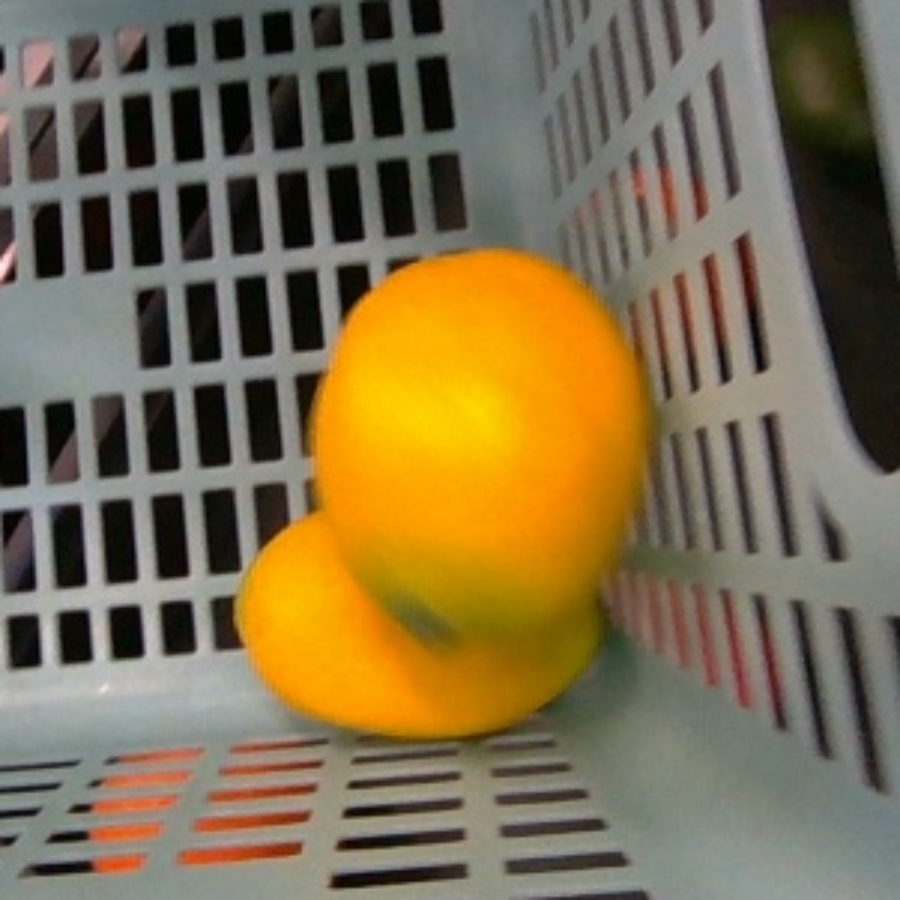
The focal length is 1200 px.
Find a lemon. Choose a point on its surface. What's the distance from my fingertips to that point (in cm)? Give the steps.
Where the fingertips would meet: pixel (432, 595), depth: about 10.0 cm
Lemon: pixel (333, 656), depth: about 27.5 cm
Ahead = object depth - fingertip depth = 27.5 - 10.0 = 17.5 cm
Right of the fingertips: about -0.9 cm
Down from the fingertips: about 5.3 cm
Total distance = sqrt(ahead^2 + right^2 + down^2) = sqrt(17.5^2 + (-0.9)^2 + 5.3^2) = 18.3 cm
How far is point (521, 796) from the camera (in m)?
0.246
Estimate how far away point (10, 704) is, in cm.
31.8
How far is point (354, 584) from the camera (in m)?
0.271
